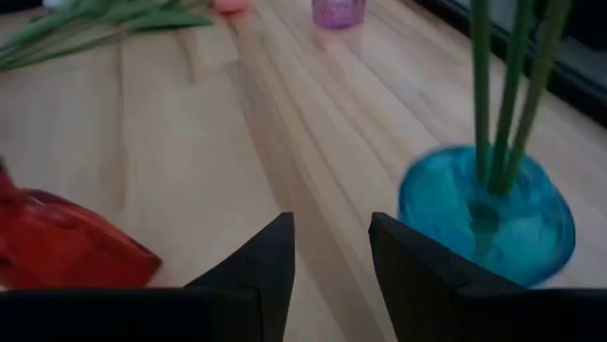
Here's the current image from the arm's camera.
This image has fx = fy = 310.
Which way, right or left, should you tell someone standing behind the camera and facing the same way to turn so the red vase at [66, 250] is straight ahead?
Left.

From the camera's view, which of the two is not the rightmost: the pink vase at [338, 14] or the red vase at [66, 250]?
The red vase.

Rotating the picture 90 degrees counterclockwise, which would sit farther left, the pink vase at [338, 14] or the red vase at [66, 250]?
The pink vase.

